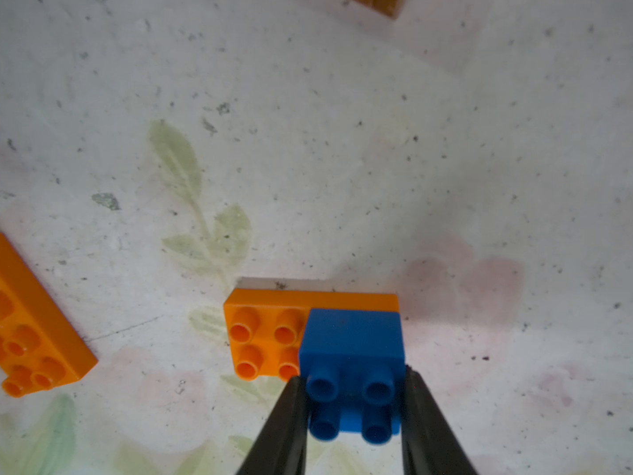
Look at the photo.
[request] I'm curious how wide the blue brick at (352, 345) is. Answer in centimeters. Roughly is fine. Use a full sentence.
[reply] Edge to edge, the blue brick at (352, 345) spans 3 cm.
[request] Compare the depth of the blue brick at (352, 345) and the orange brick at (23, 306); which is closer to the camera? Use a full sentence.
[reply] Between the orange brick at (23, 306) and the blue brick at (352, 345), the nearer to the camera turns out to be the blue brick.
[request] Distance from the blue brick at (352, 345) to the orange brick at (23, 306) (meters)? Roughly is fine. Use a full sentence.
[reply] The 3D distance between the orange brick at (23, 306) and the blue brick at (352, 345) comes to 0.13 m.
